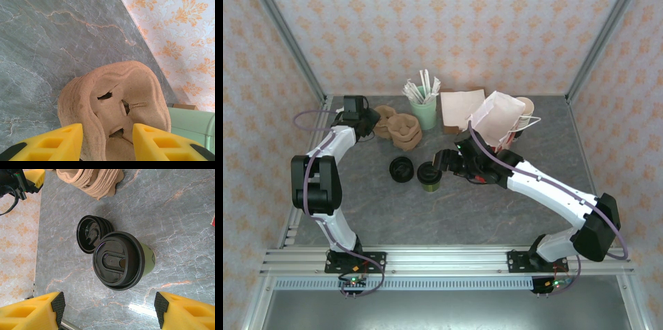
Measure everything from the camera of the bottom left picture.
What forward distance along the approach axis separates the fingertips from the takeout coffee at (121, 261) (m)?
0.090 m.
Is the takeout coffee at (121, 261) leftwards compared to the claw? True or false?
False.
